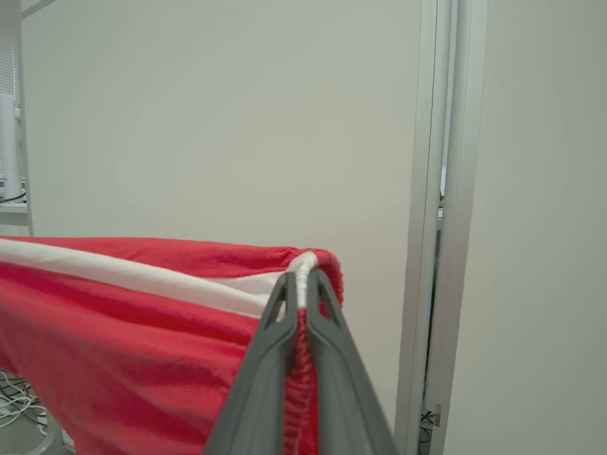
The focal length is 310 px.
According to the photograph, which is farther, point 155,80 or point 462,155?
point 155,80

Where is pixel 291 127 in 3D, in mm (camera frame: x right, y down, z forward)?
(-17, -136, 427)

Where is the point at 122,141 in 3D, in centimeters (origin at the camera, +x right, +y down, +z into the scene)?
(-33.6, -16.0, 57.1)

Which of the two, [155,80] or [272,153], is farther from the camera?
[155,80]

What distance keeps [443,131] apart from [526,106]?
83 mm

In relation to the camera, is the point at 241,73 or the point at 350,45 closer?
the point at 350,45

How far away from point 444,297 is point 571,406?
16.9 cm

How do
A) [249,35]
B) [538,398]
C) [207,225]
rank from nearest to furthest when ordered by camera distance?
[538,398]
[249,35]
[207,225]

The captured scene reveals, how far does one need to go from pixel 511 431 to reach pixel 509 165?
30.8 centimetres

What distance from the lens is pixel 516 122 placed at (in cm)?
33.5

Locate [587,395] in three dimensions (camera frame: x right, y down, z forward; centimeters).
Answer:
(30.4, 18.0, 32.9)

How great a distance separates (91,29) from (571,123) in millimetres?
768

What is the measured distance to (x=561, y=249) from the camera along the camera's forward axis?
329 millimetres

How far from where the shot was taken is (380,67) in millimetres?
364

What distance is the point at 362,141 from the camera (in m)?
0.390

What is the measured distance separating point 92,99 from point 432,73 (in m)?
0.613

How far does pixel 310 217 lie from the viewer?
43.3cm

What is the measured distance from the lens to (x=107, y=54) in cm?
55.9

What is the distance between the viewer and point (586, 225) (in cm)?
31.9

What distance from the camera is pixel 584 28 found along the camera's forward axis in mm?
298

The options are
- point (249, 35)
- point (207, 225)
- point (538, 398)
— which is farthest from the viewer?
point (207, 225)

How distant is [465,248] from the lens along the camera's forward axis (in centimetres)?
38.1

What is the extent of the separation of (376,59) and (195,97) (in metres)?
0.284
